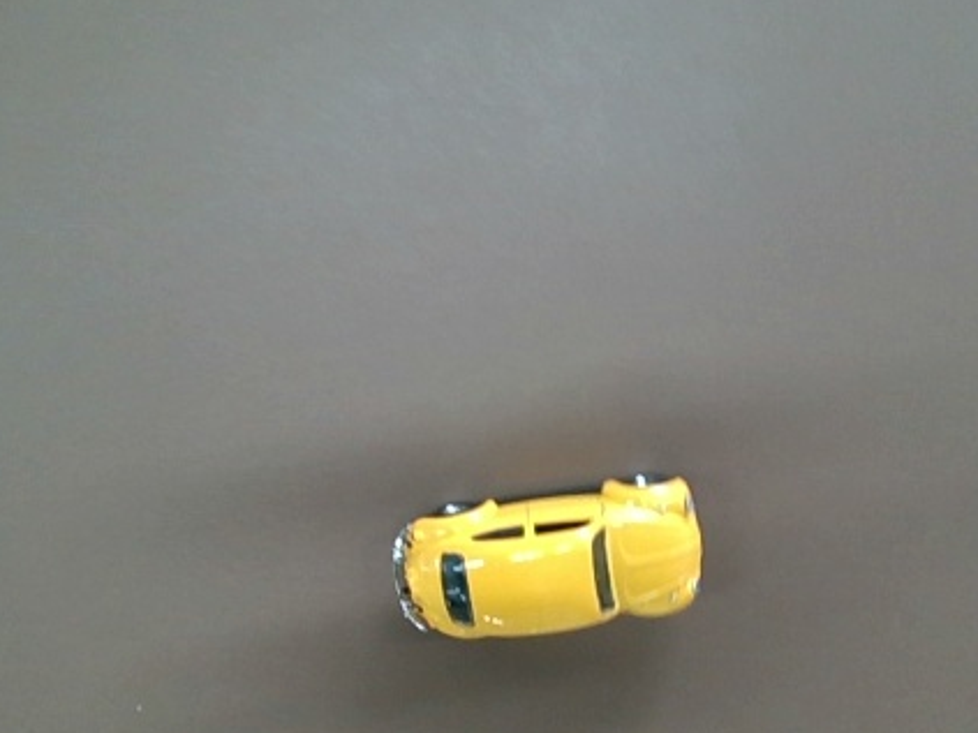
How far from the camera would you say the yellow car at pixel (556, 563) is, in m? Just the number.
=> 0.30
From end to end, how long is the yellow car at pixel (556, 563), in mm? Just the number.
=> 109
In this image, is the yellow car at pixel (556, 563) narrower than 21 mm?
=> No.
